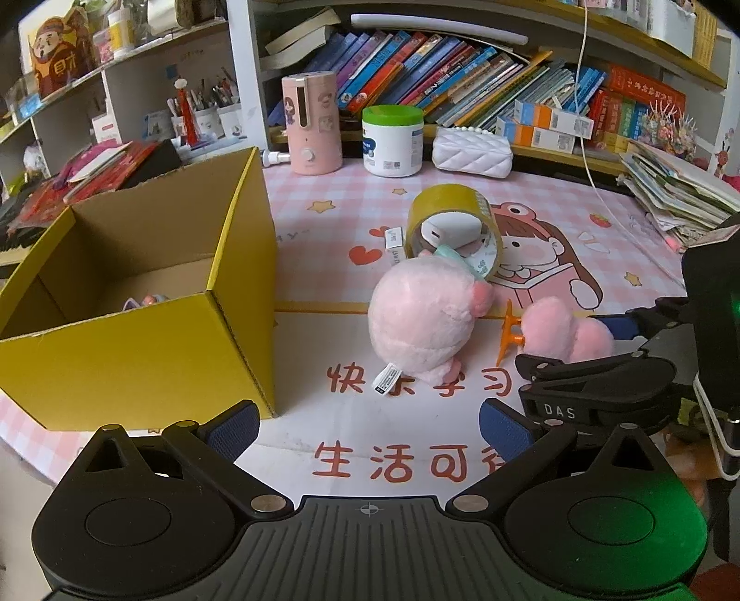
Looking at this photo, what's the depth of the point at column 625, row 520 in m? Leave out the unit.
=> 0.044
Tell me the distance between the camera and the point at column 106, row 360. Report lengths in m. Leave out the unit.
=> 0.151
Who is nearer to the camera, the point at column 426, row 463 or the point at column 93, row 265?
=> point at column 426, row 463
